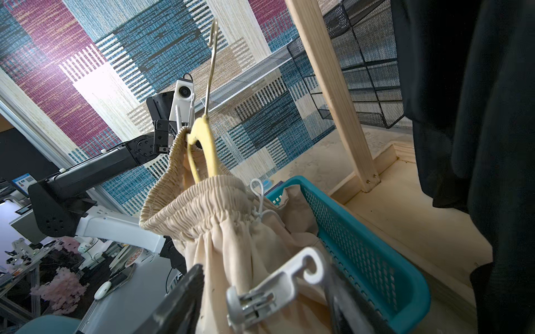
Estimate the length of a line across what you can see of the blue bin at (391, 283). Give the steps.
True size ~ 34.2 cm
Edge pixels: (290, 179), (422, 318)
Size in the image = sqrt((422 - 290)**2 + (318 - 179)**2) = 192 px
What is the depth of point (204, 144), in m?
0.175
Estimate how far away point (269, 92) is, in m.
0.817
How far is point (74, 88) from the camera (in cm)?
65.0
